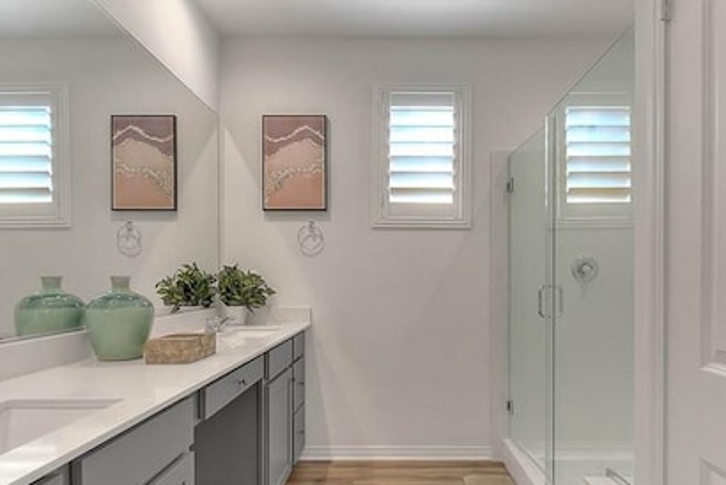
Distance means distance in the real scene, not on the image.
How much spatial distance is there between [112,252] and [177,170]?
2.77ft

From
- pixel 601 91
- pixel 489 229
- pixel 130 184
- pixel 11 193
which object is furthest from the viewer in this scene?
pixel 489 229

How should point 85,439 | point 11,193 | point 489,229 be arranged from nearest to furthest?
point 85,439
point 11,193
point 489,229

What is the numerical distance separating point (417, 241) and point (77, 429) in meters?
2.52

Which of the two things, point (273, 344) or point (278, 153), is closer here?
point (273, 344)

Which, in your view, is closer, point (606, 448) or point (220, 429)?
point (606, 448)

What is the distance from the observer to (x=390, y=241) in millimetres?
3527

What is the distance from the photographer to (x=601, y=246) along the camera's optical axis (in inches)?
84.6

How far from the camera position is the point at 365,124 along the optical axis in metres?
3.56

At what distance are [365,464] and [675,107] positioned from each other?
289cm

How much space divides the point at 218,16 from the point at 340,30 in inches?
27.5

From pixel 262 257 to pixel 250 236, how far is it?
153mm

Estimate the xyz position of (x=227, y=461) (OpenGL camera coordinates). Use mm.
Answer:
(-570, -940, -2532)

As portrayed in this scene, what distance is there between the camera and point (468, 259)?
11.4 feet

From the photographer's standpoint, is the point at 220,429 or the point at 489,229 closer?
the point at 220,429

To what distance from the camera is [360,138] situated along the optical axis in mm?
3562

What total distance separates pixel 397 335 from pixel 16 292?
2132 mm

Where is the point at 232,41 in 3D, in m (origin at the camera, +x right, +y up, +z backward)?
(-0.79, 1.25, -3.64)

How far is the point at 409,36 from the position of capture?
3509 millimetres

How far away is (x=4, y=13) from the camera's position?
1745 millimetres

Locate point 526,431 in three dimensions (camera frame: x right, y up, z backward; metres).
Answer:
(0.91, -1.04, -3.05)

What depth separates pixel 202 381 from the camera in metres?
1.68

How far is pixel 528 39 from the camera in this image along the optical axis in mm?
3474
